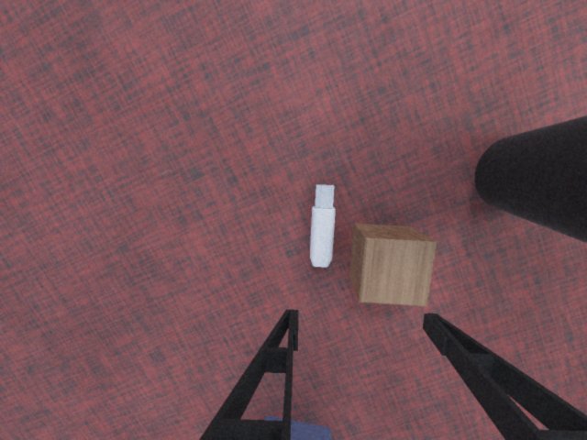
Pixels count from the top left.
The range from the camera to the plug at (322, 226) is 180 millimetres.
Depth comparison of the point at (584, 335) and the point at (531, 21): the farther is the point at (584, 335).
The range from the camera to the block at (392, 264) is 155 millimetres.
